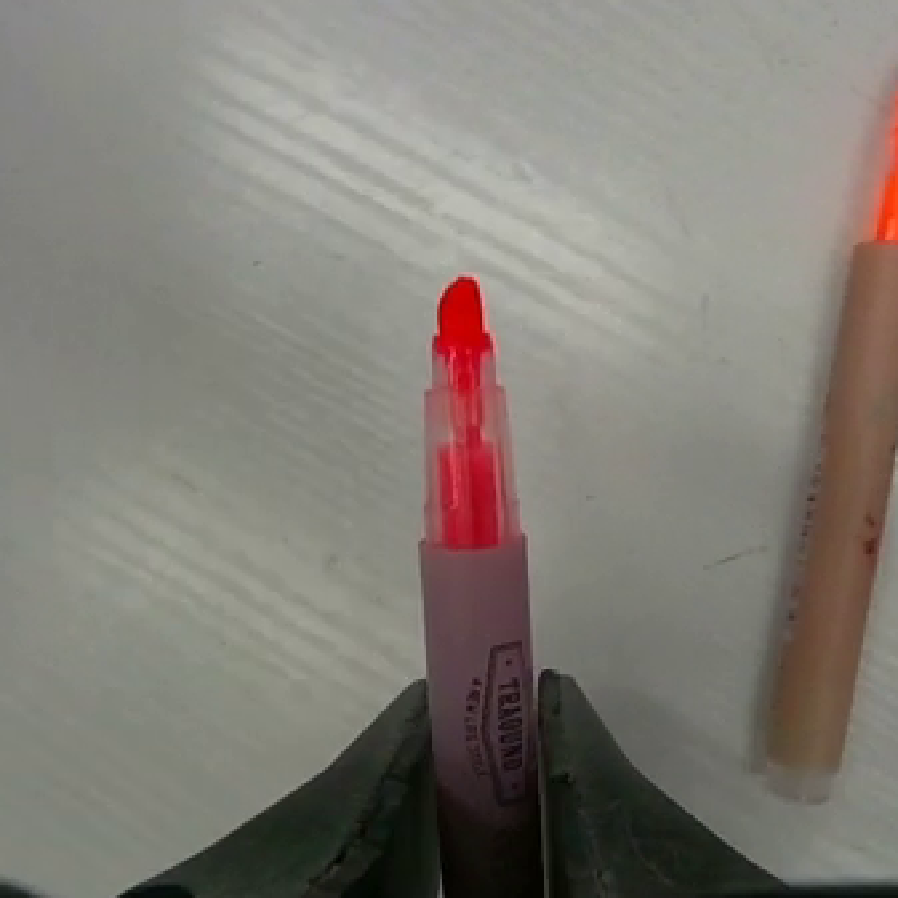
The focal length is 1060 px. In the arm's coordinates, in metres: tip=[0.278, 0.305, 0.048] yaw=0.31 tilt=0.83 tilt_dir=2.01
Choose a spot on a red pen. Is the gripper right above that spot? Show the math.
Red pen: at (478, 640)
Where the gripper would land: (507, 685)
Offset right in the picture ≈ 0.006 m, ignoring height (the point only appears left of the landing spot because of the viewpoint)
Offset up in the picture ≈ 0.013 m
Picture right, in the arm's axes = (cos(yaw), sin(yaw)) = (cos(0.31), sin(0.31)) = (0.952, 0.305)
Picture up, in the arm's axes = (-sin(yaw), cos(yaw)) = (-0.305, 0.952)
Move = offset right * picture right + offset up * picture up = 0.006 * (0.952, 0.305) + 0.013 * (-0.305, 0.952) = (0.002, 0.014) m
Target = tip + move = (0.278, 0.305) + (0.002, 0.014) = (0.280, 0.319) m
Distance to move = sqrt(0.002^2 + 0.014^2) = 0.014 m
Lined up (within 0.02 m)? 0.014 < 0.02, so yes
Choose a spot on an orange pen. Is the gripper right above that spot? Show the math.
Orange pen: at (856, 456)
Where the gripper would land: (507, 685)
Offset right in the picture ≈ 0.051 m
Offset up in the picture ≈ 0.034 m
Picture right, in the arm's axes = (cos(yaw), sin(yaw)) = (cos(0.31), sin(0.31)) = (0.952, 0.305)
Picture up, in the arm's axes = (-sin(yaw), cos(yaw)) = (-0.305, 0.952)
Move = offset right * picture right + offset up * picture up = 0.051 * (0.952, 0.305) + 0.034 * (-0.305, 0.952) = (0.038, 0.048) m
Target = tip + move = (0.278, 0.305) + (0.038, 0.048) = (0.316, 0.353) m
Distance to move = sqrt(0.038^2 + 0.048^2) = 0.061 m
Lined up (within 0.02 m)? 0.061 >= 0.02, so no
